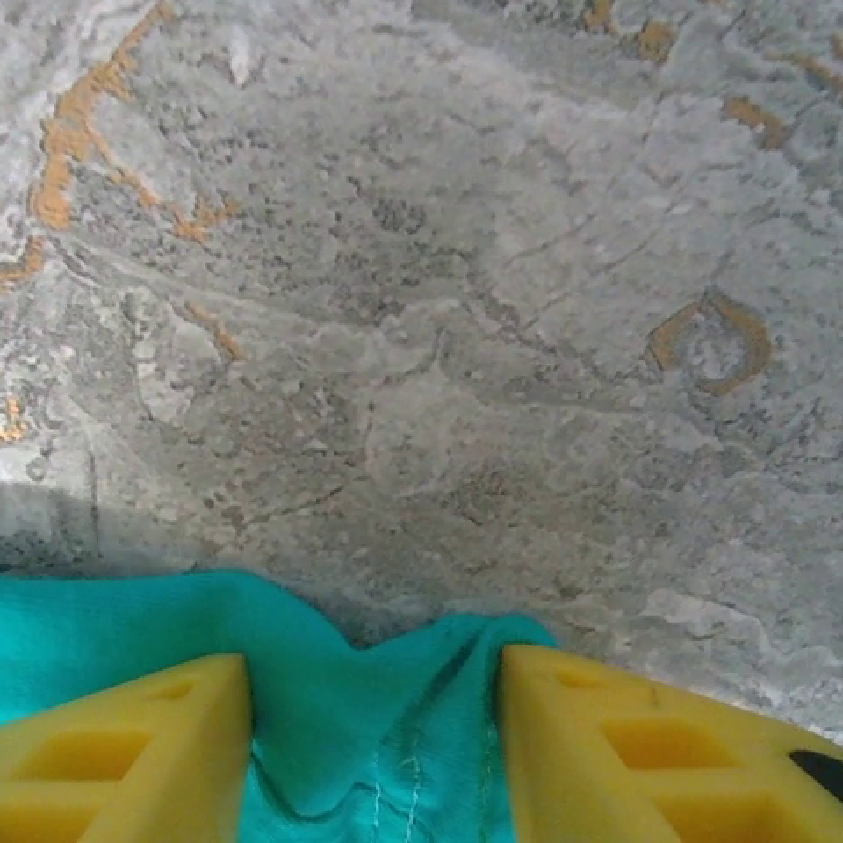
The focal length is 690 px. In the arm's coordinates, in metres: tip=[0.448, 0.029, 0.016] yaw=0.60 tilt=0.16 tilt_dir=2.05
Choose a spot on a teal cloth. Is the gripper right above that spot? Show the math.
Teal cloth: pixel (374, 745)
Going straight down, the gripper lands at: (375, 681)
Error right in the image ≈ -0.001 m
Error up in the image ≈ -0.004 m
Image right, in the arm's axes = (cos(yaw), sin(yaw)) = (cos(0.60), sin(0.60)) = (0.825, 0.565)
Image up, in the arm's axes = (-sin(yaw), cos(yaw)) = (-0.565, 0.825)
Move = error right * image right + error up * image up = -0.001 * (0.825, 0.565) + (-0.004) * (-0.565, 0.825) = (0.001, -0.004) m
Goal = tip + move = (0.448, 0.029) + (0.001, -0.004) = (0.449, 0.025) m
Distance to move = sqrt(0.001^2 + (-0.004)^2) = 0.004 m
Lined up (within 0.02 m)? 0.004 < 0.02, so yes
